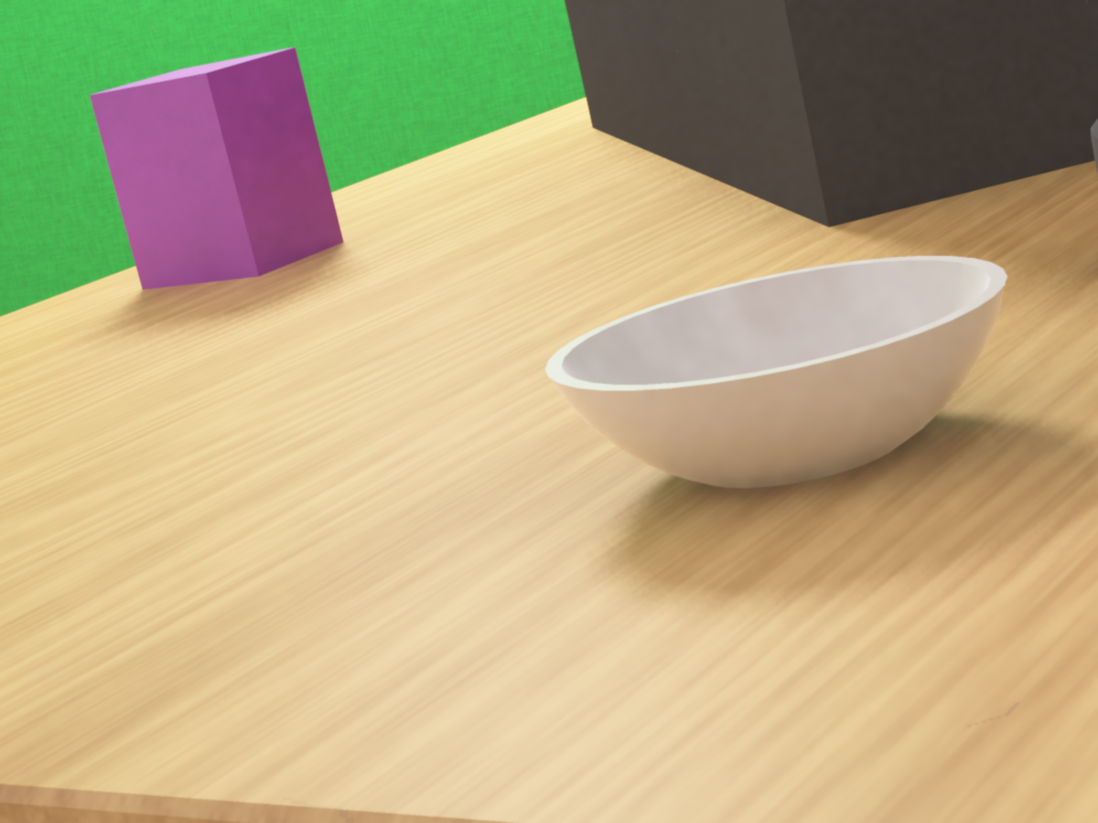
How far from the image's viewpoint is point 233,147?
79.5cm

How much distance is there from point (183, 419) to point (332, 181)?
255.1 cm

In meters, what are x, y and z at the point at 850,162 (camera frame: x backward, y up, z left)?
(-0.636, 0.071, -0.085)

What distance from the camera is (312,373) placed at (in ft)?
1.970

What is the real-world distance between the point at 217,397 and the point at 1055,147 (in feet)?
0.817

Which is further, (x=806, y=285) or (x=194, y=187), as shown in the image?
(x=194, y=187)

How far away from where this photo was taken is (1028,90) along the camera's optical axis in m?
0.640

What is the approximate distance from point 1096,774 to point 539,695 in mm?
92

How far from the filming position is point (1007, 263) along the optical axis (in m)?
0.537

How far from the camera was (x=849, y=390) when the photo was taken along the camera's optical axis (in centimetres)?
37.3

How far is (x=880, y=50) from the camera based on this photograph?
0.631 m

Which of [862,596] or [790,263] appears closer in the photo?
[862,596]

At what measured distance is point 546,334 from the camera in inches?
22.85

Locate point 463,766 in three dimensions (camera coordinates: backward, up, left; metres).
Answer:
(-0.303, -0.048, 0.012)

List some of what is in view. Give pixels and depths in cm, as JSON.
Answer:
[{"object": "bowl", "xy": [791, 401], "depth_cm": 37.3}]

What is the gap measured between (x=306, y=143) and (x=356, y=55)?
2.277m

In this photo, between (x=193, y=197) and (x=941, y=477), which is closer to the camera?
(x=941, y=477)

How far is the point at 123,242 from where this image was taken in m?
3.120
